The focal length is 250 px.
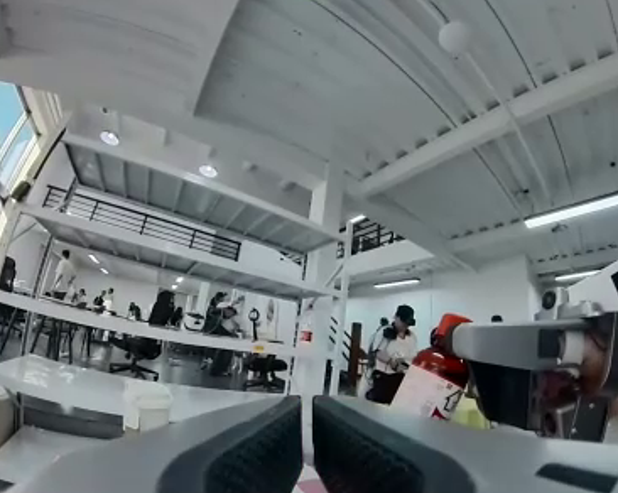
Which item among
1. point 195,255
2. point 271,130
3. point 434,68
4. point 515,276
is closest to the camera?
point 195,255

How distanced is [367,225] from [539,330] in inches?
233.27

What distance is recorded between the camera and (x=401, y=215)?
321.4cm

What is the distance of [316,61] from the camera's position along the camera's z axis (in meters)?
1.631

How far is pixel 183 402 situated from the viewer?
1.221m

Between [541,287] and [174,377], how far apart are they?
22.838ft

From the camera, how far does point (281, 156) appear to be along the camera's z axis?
93.03 inches

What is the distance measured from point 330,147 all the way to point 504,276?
3937mm

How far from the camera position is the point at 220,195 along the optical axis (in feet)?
4.721

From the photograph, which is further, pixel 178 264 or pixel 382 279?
pixel 382 279

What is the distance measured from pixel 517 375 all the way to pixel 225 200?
1.597 meters

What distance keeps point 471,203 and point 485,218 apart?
1.578ft

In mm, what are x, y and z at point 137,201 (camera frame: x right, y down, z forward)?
(-1225, -345, 1629)

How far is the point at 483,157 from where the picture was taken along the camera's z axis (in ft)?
7.079

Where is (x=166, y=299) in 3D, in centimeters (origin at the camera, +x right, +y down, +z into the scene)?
(-168.0, 60.2, 271.2)

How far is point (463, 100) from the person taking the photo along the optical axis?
1704 mm

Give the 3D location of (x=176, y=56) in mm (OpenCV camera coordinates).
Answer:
(-972, -1452, 1575)

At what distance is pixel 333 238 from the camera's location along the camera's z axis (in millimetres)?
1883

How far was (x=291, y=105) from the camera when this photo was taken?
2.034 m

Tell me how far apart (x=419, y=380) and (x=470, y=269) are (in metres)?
4.992

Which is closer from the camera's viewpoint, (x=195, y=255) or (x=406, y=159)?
(x=195, y=255)

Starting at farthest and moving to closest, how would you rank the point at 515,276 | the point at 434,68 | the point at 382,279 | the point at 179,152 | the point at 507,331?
the point at 179,152 > the point at 382,279 > the point at 515,276 > the point at 434,68 > the point at 507,331
